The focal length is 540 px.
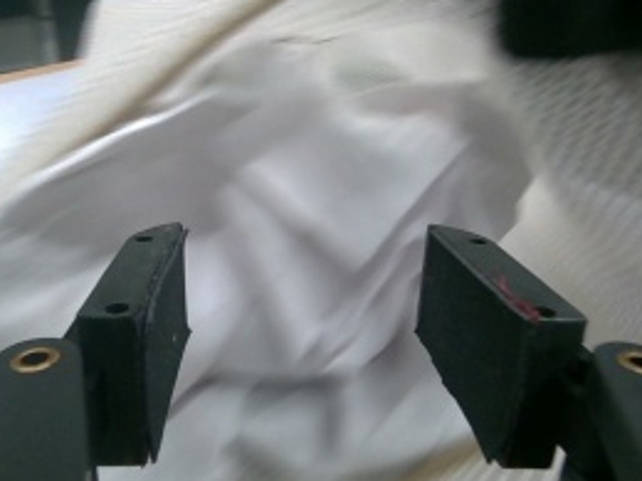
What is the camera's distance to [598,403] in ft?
0.219

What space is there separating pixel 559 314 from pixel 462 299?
1.6 centimetres

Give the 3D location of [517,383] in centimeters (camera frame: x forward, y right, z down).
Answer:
(7.5, 2.6, 1.9)

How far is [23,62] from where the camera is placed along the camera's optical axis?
4.895ft

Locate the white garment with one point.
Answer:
(285, 267)

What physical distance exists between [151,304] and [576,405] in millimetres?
57

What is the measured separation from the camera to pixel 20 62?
1488 millimetres

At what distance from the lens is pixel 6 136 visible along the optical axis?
0.330m

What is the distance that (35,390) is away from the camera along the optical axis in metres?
0.057

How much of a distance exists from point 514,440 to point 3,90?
441 mm

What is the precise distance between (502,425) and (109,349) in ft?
0.180

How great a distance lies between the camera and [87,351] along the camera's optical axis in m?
0.068

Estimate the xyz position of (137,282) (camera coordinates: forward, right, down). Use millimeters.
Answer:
(78, -28, 6)

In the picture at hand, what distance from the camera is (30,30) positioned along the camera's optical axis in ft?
4.839

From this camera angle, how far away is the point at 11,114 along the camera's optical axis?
0.357 metres
